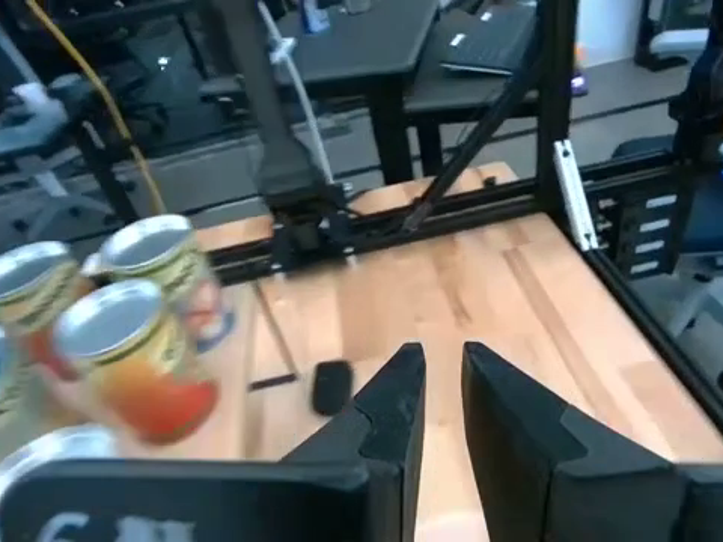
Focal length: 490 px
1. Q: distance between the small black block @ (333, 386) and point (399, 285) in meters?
Roughly 0.193m
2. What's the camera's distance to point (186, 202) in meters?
Roughly 2.639m
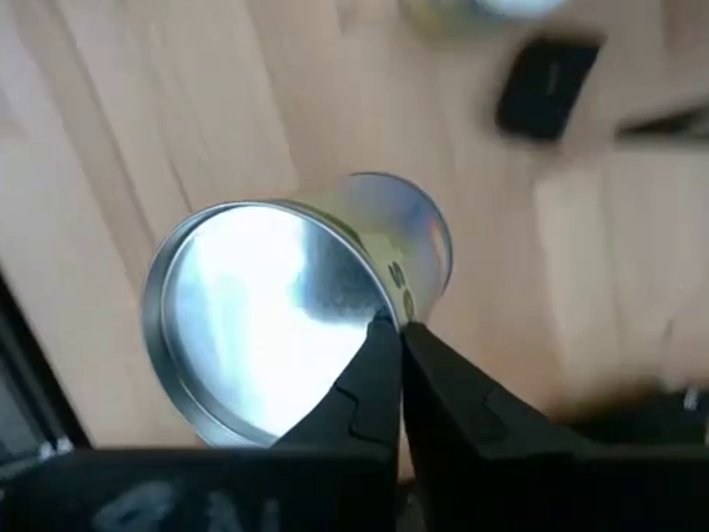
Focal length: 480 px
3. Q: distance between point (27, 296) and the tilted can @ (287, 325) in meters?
Roughly 0.257m
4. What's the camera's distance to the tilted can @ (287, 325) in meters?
Roughly 0.118m
